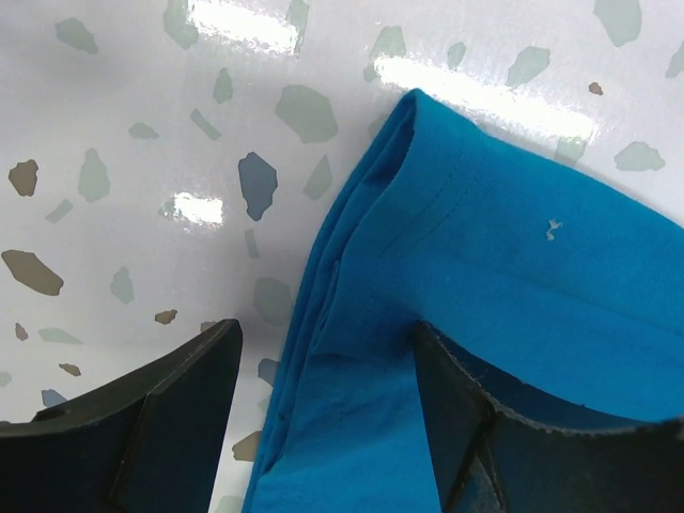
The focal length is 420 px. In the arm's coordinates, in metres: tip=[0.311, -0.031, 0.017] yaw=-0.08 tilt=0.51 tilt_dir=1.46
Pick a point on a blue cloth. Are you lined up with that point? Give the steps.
Blue cloth: pixel (435, 234)
Spot straight below the gripper: (325, 328)
Offset right in the picture ≈ 0.035 m
Offset up in the picture ≈ 0.035 m
Picture right, in the arm's axes = (cos(yaw), sin(yaw)) = (cos(-0.08), sin(-0.08)) = (0.997, -0.080)
Picture up, in the arm's axes = (-sin(yaw), cos(yaw)) = (0.080, 0.997)
Move = offset right * picture right + offset up * picture up = 0.035 * (0.997, -0.080) + 0.035 * (0.080, 0.997) = (0.038, 0.032) m
New position = tip + move = (0.311, -0.031) + (0.038, 0.032) = (0.349, 0.001) m
Distance to move = sqrt(0.038^2 + 0.032^2) = 0.050 m
Lined up (within 0.02 m)? 0.050 >= 0.02, so no
